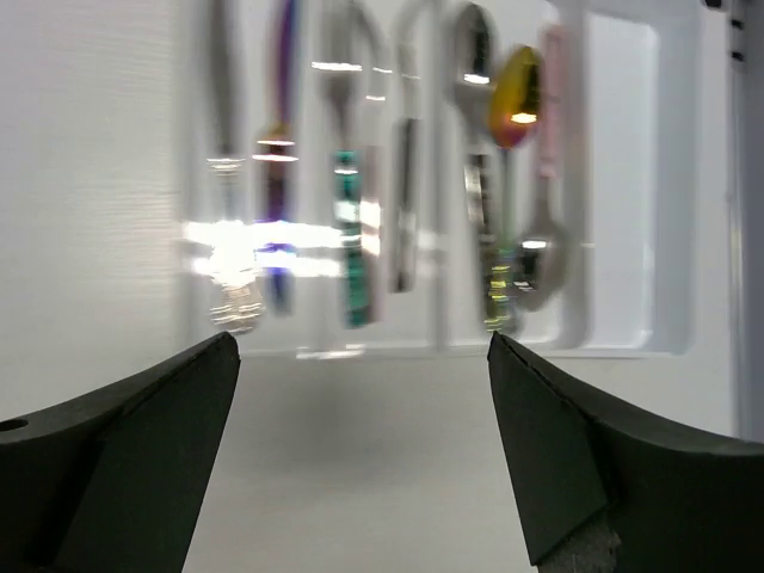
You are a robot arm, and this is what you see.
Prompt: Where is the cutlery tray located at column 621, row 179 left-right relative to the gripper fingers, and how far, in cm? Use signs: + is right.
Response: 19.3

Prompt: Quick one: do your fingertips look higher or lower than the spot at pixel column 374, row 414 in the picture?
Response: higher

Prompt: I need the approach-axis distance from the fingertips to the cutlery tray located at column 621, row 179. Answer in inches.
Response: 8.7

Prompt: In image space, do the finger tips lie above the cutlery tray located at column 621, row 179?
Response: no

